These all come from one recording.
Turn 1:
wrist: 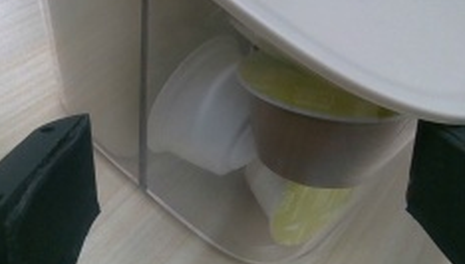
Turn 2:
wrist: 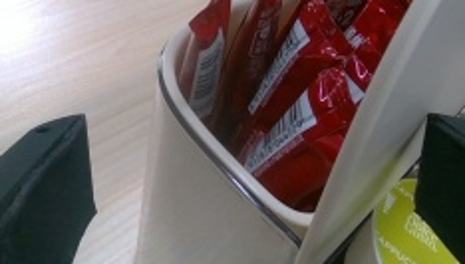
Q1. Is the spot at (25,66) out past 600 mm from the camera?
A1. no

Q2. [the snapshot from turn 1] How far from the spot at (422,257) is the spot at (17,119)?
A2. 198 mm

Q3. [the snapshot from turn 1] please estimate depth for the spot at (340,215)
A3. 205 mm

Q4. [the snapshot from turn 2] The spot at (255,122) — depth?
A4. 147 mm

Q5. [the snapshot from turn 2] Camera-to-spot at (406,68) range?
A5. 58 mm

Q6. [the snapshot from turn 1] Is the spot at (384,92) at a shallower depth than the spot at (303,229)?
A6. yes

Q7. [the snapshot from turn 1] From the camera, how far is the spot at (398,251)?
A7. 200 mm

